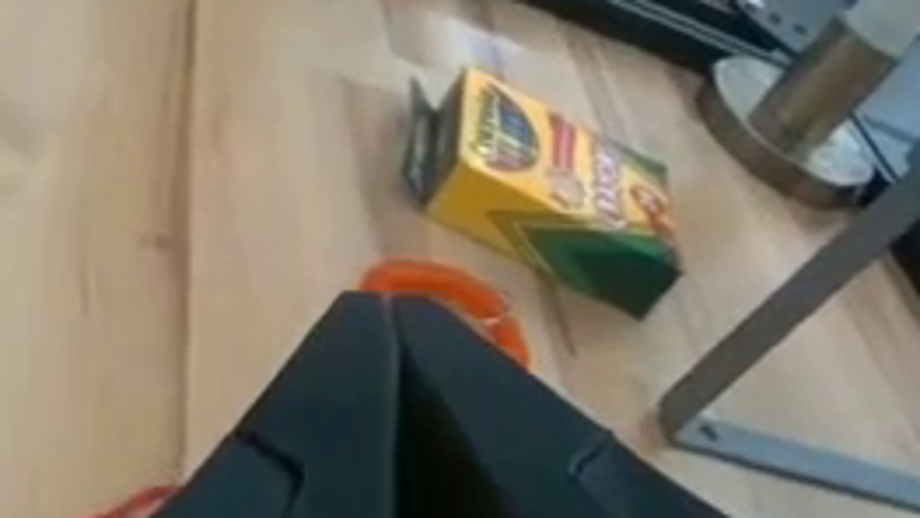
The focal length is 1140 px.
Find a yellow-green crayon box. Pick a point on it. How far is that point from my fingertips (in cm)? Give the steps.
Where the fingertips would meet: at (405, 338), depth: about 10.9 cm
Yellow-green crayon box: at (519, 176), depth: about 41.9 cm
Ahead = object depth - fingertip depth = 41.9 - 10.9 = 31.0 cm
Right of the fingertips: about 7.2 cm
Down from the fingertips: about -0.7 cm
Straight-line distance = sqrt(ahead^2 + right^2 + down^2) = sqrt(31.0^2 + 7.2^2 + (-0.7)^2) = 31.8 cm
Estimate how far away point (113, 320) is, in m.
0.318
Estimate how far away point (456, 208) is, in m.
0.418
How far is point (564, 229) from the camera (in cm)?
41.7
